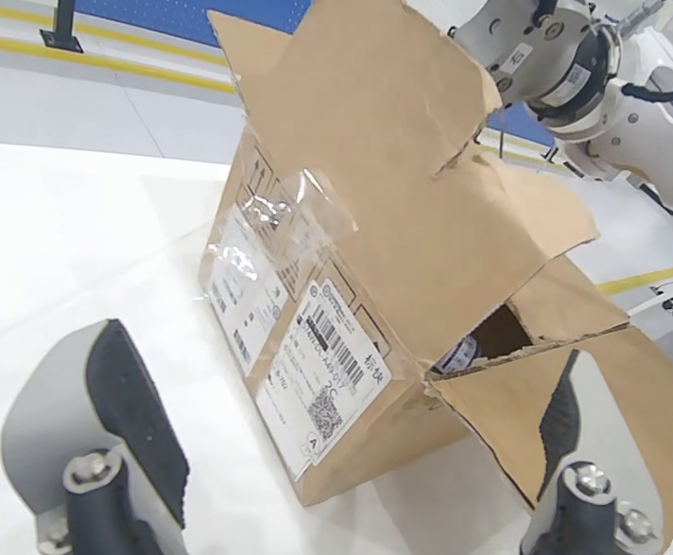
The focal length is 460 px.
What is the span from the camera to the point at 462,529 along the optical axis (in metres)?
0.34

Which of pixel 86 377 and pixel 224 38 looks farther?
pixel 224 38

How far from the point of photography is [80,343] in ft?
0.31

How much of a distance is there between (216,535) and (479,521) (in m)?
0.22

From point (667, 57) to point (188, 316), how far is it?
406 millimetres

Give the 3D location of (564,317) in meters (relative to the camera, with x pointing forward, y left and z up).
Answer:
(0.383, -0.198, -0.034)

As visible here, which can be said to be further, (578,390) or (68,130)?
(68,130)

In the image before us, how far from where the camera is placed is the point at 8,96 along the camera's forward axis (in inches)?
61.06

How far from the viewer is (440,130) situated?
230 millimetres

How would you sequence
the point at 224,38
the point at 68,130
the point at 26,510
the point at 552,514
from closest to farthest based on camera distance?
the point at 552,514, the point at 26,510, the point at 224,38, the point at 68,130

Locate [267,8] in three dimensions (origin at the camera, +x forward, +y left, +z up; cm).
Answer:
(226.3, 32.9, 126.4)

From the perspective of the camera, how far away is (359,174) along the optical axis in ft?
0.85

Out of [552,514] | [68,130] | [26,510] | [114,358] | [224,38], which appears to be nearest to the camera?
[552,514]

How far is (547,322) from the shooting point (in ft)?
1.23

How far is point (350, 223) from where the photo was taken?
26.1 cm

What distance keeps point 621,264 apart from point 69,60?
3.46m

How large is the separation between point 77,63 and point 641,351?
2205mm

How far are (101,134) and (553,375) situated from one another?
5.684ft

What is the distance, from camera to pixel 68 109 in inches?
64.86

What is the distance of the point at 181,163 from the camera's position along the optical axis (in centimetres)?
56.0

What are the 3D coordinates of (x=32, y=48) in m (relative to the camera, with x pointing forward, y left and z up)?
(1.811, 1.167, 0.874)

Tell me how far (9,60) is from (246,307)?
1945 mm

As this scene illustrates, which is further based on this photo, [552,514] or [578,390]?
[578,390]
